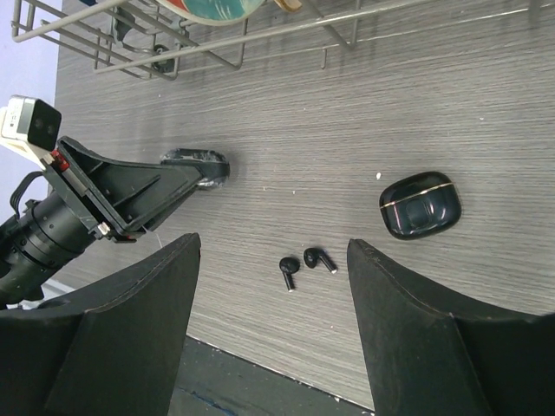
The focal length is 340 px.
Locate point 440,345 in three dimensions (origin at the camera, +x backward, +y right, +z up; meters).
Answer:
(-0.066, 0.031, -0.027)

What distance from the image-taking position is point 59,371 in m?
0.058

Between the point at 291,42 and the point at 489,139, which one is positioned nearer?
the point at 489,139

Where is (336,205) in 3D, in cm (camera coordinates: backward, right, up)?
(-29.4, 5.0, 0.2)

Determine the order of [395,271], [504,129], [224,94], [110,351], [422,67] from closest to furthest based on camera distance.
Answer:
[110,351], [395,271], [504,129], [422,67], [224,94]

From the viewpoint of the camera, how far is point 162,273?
0.104 meters

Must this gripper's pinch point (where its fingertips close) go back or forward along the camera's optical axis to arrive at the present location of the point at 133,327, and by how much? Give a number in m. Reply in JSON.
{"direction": "back", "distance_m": 0.065}

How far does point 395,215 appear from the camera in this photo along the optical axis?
24.5 cm

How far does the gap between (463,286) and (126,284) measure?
230mm

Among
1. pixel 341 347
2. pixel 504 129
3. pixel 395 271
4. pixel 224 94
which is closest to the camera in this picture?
pixel 395 271

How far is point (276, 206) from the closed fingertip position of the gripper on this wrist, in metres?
0.179

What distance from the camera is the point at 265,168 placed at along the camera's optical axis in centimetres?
33.6

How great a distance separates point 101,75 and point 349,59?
0.401 meters

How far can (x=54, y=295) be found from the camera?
22.14 inches

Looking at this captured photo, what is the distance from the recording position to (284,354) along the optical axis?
316 mm

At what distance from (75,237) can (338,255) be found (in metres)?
0.230

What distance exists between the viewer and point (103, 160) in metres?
0.290

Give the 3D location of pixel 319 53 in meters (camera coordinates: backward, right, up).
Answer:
(-0.308, 0.037, 0.141)

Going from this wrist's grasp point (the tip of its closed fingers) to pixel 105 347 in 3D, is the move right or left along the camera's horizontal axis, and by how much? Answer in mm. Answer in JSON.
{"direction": "left", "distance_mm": 34}

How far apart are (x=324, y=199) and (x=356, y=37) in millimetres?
142

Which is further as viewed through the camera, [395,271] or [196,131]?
[196,131]

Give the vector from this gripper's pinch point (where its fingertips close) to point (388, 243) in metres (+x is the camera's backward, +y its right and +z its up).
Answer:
(-0.119, 0.090, -0.010)

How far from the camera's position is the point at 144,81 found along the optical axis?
0.450 metres

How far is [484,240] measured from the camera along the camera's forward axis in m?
0.233

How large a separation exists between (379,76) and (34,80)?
0.655 metres

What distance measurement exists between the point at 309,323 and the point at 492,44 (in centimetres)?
25.9

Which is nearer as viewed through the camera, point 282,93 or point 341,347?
point 341,347
